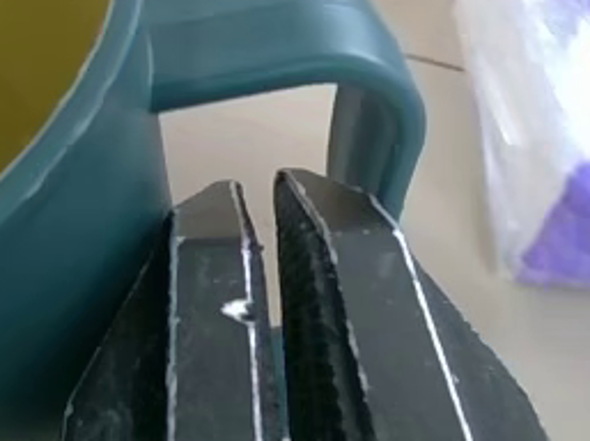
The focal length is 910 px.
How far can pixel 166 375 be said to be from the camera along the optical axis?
0.07 meters

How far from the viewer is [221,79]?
0.08 m

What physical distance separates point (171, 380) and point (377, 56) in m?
0.04

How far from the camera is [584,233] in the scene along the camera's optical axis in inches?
6.60

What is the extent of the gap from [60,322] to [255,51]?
0.03 meters

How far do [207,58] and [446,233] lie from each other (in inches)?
4.42

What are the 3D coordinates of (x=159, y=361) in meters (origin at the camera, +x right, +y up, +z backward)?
(-0.010, -0.011, -0.069)

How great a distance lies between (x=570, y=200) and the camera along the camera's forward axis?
0.537 ft

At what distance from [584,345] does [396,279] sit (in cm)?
11.2

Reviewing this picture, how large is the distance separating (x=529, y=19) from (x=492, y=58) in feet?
0.06

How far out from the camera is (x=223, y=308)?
0.07 m

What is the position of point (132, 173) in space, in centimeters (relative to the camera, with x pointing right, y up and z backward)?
(-1.4, 0.4, -7.6)

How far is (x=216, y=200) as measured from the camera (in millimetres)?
89

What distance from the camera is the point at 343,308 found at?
2.84 inches

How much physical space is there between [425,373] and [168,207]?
3.4 cm

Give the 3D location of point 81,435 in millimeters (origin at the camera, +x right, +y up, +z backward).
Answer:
(-16, -16, -66)

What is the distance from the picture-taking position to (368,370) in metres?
0.07

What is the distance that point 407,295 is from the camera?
74 millimetres
